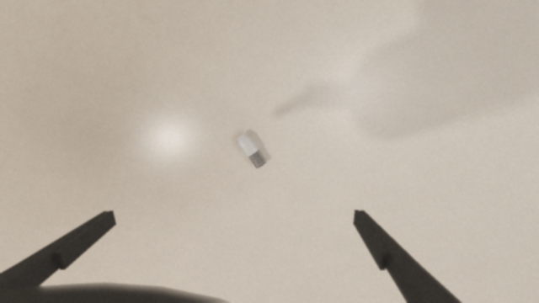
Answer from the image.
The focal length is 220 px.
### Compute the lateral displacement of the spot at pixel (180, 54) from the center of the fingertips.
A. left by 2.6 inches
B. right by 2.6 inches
A. left by 2.6 inches

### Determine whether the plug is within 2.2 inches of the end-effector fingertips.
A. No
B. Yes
A. No

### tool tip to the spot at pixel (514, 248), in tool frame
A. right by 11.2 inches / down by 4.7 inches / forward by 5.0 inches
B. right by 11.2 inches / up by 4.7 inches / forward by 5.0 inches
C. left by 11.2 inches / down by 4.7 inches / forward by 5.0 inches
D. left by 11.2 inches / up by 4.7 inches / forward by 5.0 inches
A. right by 11.2 inches / down by 4.7 inches / forward by 5.0 inches

